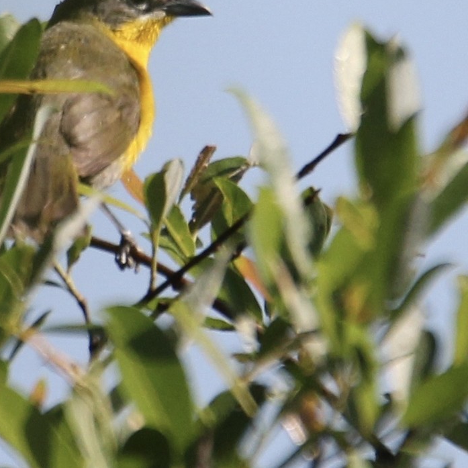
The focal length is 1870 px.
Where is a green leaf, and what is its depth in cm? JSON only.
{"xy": [281, 184], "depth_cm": 73.6}
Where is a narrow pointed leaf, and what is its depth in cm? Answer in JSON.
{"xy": [152, 373], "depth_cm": 73.4}
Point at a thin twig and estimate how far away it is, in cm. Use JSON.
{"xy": [234, 229], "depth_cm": 83.3}
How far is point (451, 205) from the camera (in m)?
0.736
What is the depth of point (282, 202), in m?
0.734
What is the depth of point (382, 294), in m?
0.721
